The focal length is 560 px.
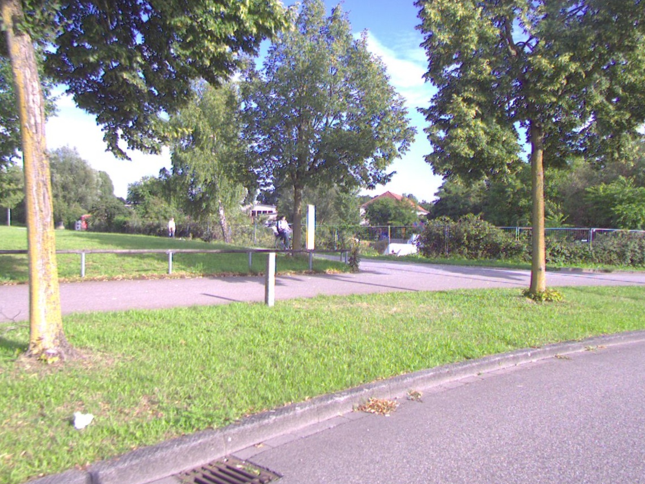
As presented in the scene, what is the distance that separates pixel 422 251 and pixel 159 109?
74.6ft

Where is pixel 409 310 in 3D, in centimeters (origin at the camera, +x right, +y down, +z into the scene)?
(153, 119, 1026)

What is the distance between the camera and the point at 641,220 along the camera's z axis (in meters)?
32.4

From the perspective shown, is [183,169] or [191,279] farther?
[183,169]

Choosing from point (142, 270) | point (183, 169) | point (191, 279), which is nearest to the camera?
point (191, 279)

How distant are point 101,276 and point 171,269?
1940mm

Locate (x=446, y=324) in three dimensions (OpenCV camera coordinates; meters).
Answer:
(1.88, 1.22, 8.87)

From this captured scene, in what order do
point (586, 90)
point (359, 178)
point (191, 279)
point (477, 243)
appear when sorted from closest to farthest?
point (586, 90)
point (191, 279)
point (359, 178)
point (477, 243)

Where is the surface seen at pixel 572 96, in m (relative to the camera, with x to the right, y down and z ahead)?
(4.78, -2.70, 11.42)

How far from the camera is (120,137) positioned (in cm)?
797

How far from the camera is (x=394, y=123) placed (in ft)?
58.2

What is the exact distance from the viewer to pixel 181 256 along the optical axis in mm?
17067

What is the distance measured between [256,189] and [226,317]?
11731 millimetres

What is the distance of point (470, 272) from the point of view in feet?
61.1

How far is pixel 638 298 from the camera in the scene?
1421 cm

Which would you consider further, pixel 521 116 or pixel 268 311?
pixel 521 116

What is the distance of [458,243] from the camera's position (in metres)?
30.8

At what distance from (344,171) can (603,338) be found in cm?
955

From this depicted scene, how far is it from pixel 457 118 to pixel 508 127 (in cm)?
152

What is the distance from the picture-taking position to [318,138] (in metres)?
18.5

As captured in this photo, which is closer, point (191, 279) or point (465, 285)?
point (191, 279)

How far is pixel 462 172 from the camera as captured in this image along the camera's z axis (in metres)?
10.5

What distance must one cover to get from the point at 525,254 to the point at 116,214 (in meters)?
48.3
